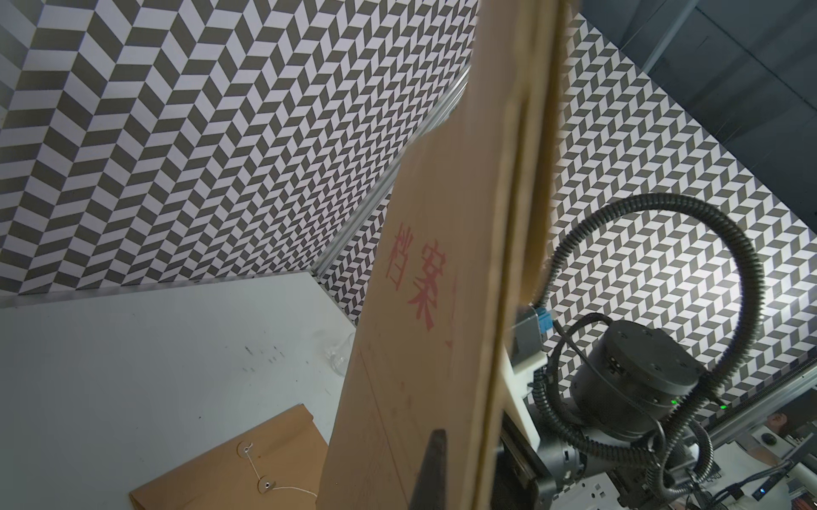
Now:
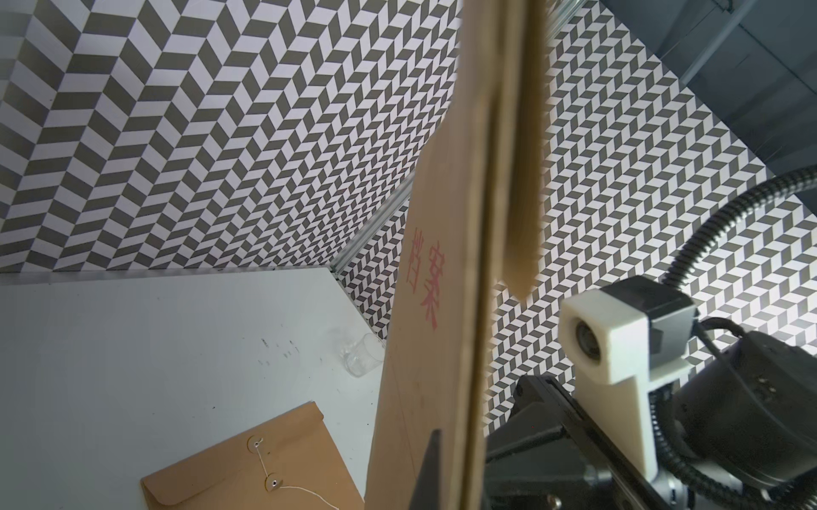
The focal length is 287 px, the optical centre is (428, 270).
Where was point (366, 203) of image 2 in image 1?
[343, 204]
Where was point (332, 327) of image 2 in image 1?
[317, 329]
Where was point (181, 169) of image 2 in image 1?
[146, 182]
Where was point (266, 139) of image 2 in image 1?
[233, 146]
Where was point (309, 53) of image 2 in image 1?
[270, 58]
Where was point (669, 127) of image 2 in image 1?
[629, 111]
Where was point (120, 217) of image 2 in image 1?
[86, 234]
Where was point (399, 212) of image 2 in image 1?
[377, 211]
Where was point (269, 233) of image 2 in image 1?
[245, 240]
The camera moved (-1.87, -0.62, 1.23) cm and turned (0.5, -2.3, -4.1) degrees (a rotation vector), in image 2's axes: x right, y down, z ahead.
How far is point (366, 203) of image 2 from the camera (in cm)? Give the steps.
Match in image 1: (343, 204)
Lens distortion: small
With the camera's turn undone = (343, 204) rotated by (-0.5, 2.3, 4.1) degrees = (360, 202)
Shift in x = 360 - 366 = -6 px, too small to triangulate
Estimated depth: about 75.3 cm
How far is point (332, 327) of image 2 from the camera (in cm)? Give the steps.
Match in image 1: (317, 329)
Lens distortion: small
With the camera's turn undone = (317, 329) rotated by (-0.5, 2.3, 4.1) degrees = (326, 323)
Shift in x = 326 - 332 = -6 px, too small to triangulate
Estimated depth: about 70.3 cm
